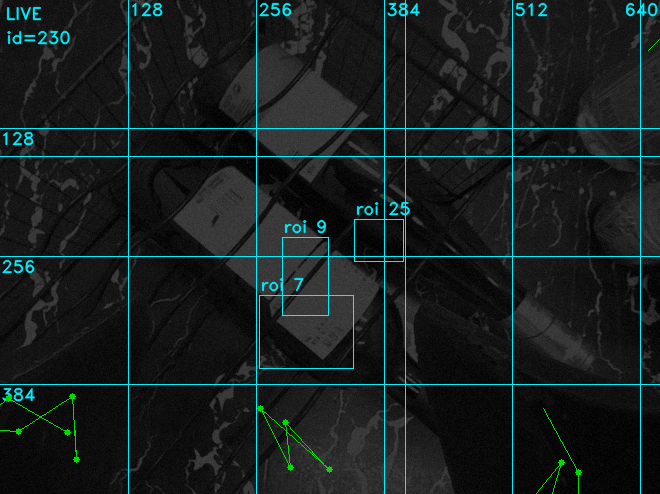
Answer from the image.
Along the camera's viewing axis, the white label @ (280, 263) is 0.261 m out.
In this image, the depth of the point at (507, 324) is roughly 0.312 m.
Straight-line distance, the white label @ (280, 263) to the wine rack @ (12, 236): 0.227 m.
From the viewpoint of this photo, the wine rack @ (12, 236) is 0.322 m away.
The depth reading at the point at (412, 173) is 0.291 m.
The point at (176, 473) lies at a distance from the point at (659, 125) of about 0.421 m.
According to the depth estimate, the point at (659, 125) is 0.333 m from the camera.
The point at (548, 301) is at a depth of 0.370 m.
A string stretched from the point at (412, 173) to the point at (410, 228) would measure 0.035 m.
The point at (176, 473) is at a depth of 0.309 m.
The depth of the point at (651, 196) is 0.337 m.
